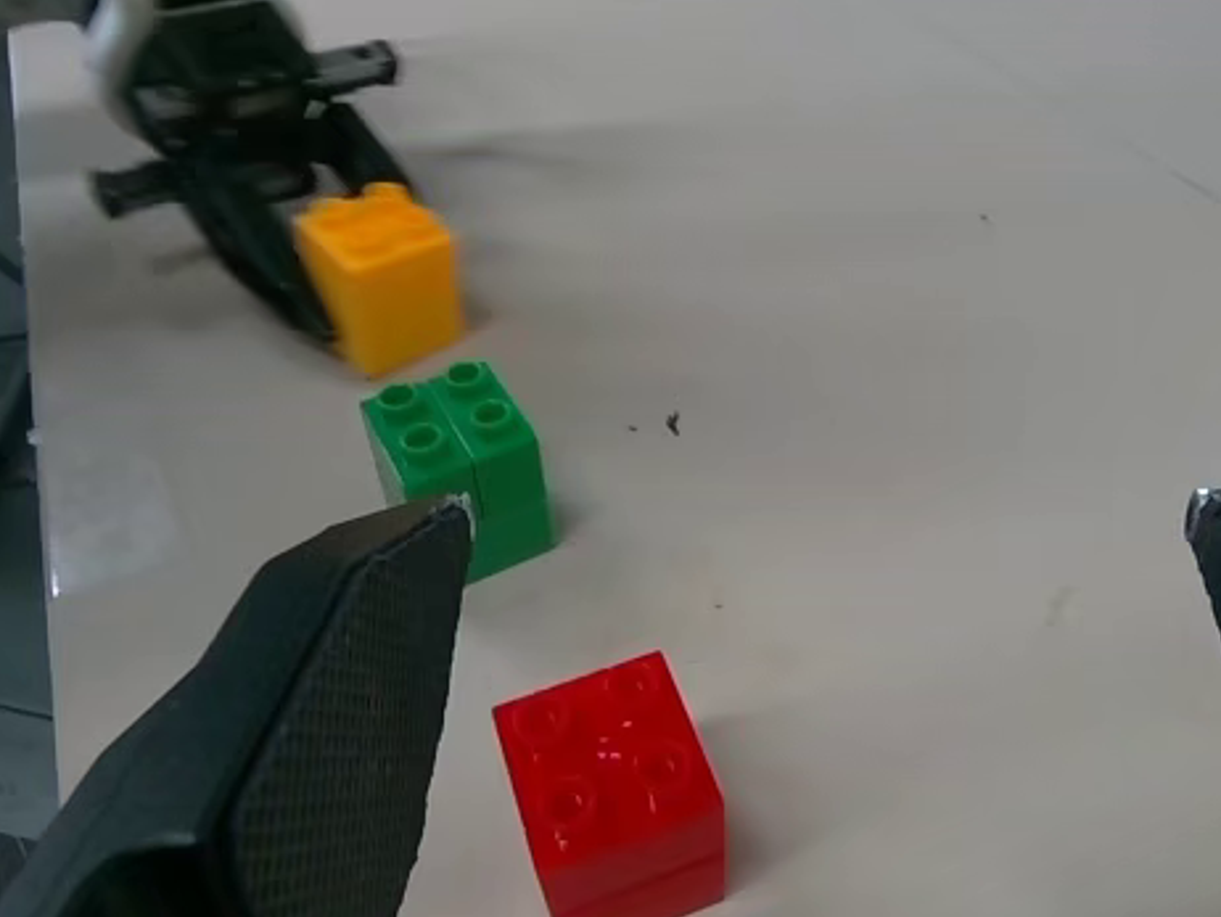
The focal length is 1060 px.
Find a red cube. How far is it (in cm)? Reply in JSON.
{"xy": [609, 796], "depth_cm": 16.1}
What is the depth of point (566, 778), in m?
0.160
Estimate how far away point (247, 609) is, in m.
0.071
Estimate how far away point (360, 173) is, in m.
0.331
